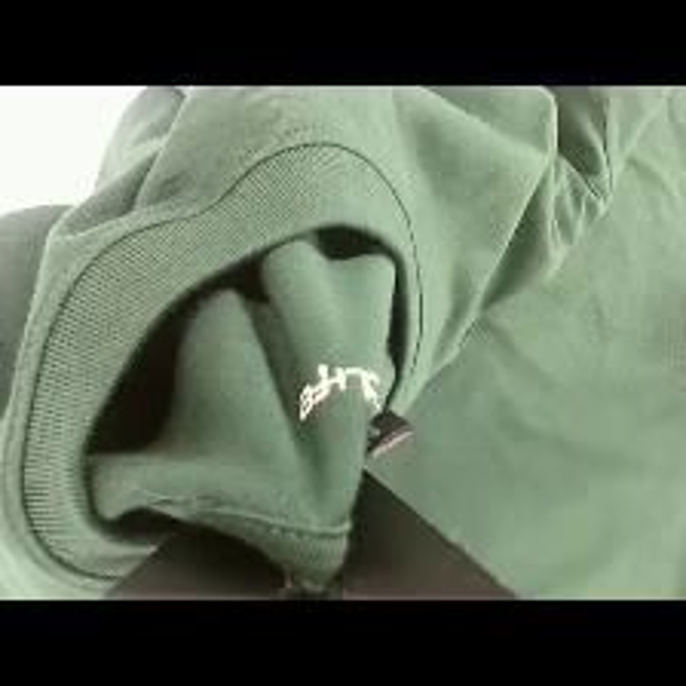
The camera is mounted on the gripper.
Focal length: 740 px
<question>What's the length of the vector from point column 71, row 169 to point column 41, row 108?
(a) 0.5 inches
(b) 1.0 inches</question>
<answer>(b) 1.0 inches</answer>
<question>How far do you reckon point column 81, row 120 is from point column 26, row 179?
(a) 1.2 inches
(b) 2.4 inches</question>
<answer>(a) 1.2 inches</answer>
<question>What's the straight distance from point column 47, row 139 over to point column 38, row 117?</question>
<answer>0.3 inches.</answer>
